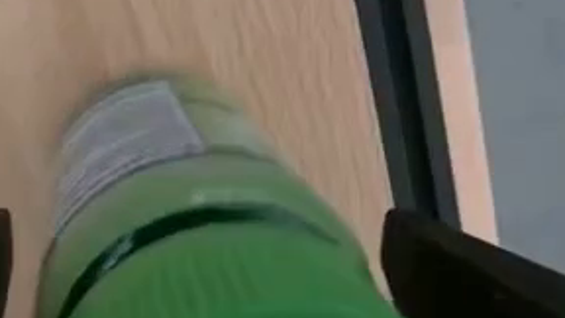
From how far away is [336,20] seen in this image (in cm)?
15.7

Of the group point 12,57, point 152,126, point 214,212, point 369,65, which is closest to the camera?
point 214,212

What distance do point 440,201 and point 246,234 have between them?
0.137 meters

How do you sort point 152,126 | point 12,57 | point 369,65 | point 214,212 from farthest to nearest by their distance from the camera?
1. point 369,65
2. point 12,57
3. point 152,126
4. point 214,212

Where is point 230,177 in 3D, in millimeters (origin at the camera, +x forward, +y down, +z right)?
(89, 3, -7)

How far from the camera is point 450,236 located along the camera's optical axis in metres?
0.099

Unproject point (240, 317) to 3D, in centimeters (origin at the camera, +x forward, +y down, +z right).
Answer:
(6.3, 1.5, -0.4)

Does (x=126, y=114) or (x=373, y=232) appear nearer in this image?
(x=126, y=114)

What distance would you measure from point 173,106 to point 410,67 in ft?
0.272

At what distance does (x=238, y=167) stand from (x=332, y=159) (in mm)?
78

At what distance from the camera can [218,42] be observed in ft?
0.493

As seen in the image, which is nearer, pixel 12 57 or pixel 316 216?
pixel 316 216

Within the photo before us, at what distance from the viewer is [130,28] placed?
143mm

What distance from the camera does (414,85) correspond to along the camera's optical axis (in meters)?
0.185

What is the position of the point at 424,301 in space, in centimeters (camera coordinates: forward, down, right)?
(10.0, 2.1, 2.0)

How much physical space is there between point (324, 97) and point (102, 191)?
84 millimetres

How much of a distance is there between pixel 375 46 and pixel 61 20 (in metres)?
0.078

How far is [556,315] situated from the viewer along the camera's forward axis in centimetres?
7.6

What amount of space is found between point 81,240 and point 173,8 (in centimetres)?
7.7

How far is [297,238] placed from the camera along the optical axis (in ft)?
0.261

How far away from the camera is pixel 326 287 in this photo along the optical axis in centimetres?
7.0

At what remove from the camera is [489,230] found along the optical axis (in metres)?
0.226

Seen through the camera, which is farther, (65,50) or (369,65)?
(369,65)
